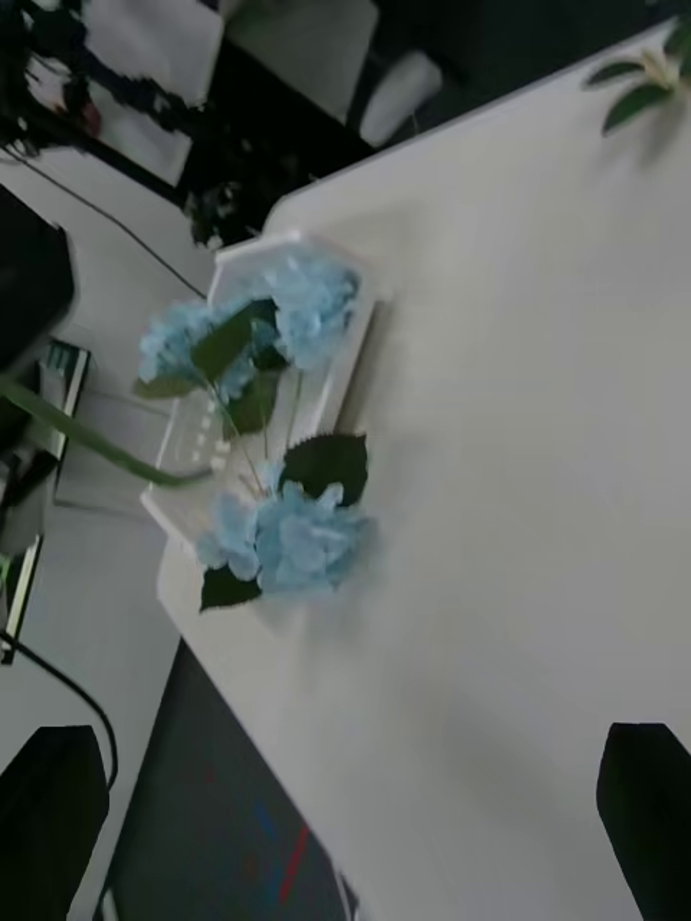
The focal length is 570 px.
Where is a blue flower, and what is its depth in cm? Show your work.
Position in the image: (294, 538)
Edge pixels: (256, 537), (360, 537)
Apparent size = 360 - 256 = 104 px
Real size ≈ 10.2 cm
Depth = focal length × real size / apparent size = 570 × 10.2 / 104 = 55.9 cm
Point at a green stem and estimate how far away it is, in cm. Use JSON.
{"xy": [298, 384], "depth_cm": 72.7}
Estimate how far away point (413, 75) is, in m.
1.98
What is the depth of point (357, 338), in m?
0.60
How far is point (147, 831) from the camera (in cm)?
247.5
